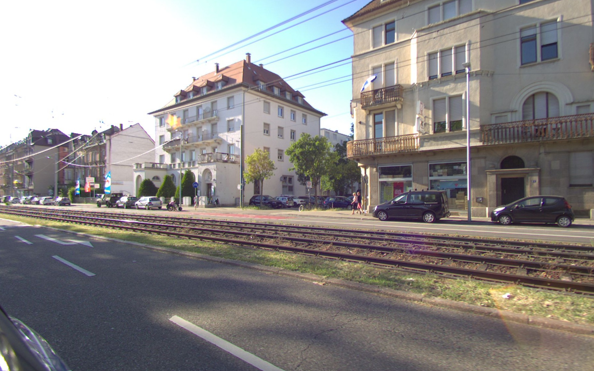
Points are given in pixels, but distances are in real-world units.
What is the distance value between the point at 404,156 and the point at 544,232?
1166cm

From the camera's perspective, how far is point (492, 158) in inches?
800

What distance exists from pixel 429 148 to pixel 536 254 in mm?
15227

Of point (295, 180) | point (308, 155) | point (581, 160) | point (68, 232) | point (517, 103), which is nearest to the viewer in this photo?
point (68, 232)

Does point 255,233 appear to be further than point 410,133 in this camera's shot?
No

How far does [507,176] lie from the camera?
788 inches

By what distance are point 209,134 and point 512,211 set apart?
40.4 metres

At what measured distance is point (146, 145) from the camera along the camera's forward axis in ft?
253

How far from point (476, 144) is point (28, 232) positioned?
2377cm

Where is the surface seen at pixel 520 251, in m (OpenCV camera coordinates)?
(5.42, 1.56, 7.83)

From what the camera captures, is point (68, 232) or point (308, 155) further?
point (308, 155)

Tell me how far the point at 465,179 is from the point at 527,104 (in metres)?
5.55

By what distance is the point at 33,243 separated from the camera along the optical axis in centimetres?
993

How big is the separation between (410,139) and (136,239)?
19.4 m

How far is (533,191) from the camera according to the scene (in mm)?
18880

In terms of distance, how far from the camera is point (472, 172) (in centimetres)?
2099

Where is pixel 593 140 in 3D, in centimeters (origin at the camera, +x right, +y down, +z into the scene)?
(1603, -236, 1752)

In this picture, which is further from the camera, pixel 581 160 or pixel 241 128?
pixel 241 128

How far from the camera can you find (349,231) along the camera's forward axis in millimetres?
12320

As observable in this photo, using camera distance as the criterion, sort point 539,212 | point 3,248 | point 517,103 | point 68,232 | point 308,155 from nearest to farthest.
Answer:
point 3,248 < point 68,232 < point 539,212 < point 517,103 < point 308,155

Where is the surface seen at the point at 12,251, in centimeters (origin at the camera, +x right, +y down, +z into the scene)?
(-771, 174, 849)

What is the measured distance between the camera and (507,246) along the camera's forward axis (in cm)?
899

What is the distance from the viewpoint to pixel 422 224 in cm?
1712
